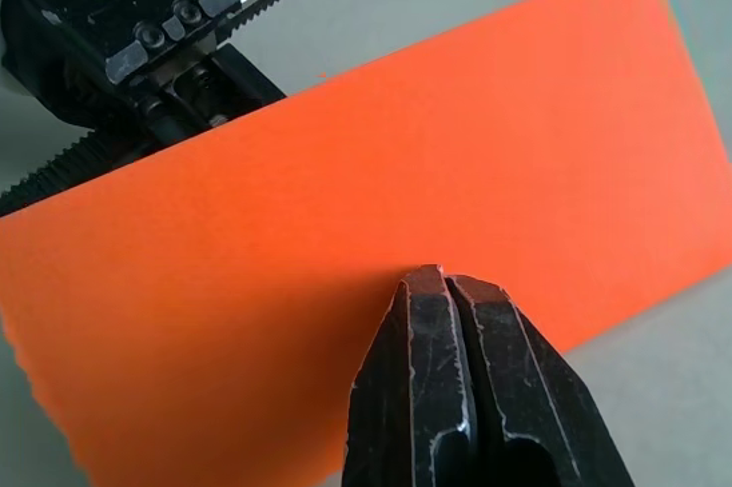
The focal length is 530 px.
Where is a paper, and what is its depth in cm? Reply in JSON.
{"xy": [193, 299], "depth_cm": 9.7}
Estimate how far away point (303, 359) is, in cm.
9.6
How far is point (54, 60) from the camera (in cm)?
12.6
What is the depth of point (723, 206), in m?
0.125
